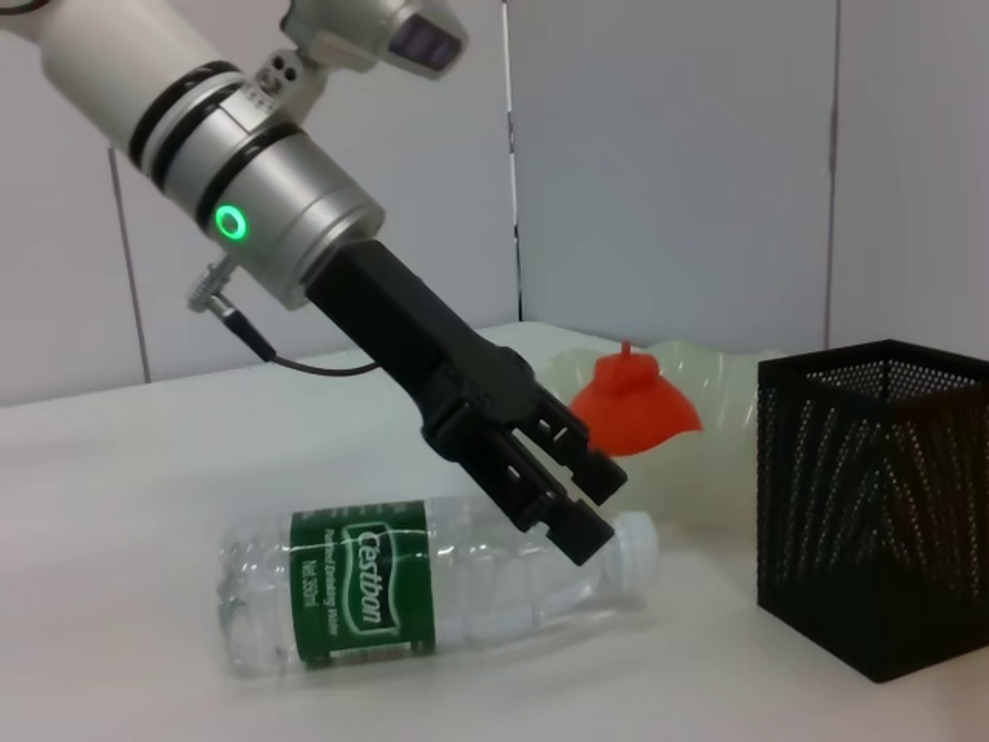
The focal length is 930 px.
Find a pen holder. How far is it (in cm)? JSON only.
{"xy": [873, 432], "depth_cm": 32.8}
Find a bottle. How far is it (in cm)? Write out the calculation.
Location: (337, 586)
Endpoints: (220, 602), (657, 544)
Size in the image = sqrt((657 - 220)**2 + (602 - 544)**2) = 441 px
Physical size ~ 18.5 cm
Distance = focal length * physical size / size in the image = 930 * 18.5 / 441 = 39.0 cm
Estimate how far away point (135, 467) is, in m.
0.64
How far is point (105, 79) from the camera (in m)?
0.34
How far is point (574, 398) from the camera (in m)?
0.61
